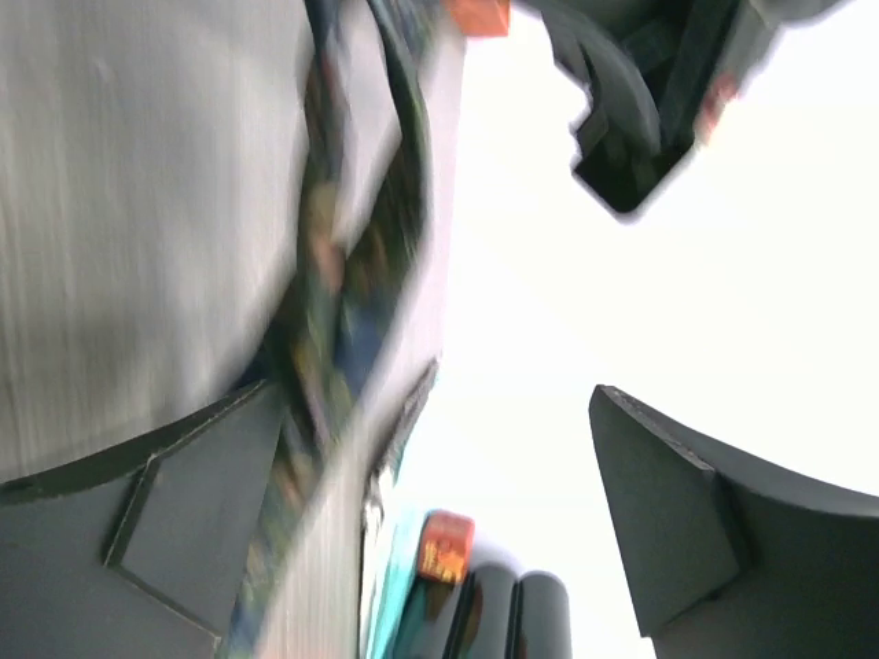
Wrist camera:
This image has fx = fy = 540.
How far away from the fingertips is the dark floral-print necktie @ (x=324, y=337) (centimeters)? 3.4 cm
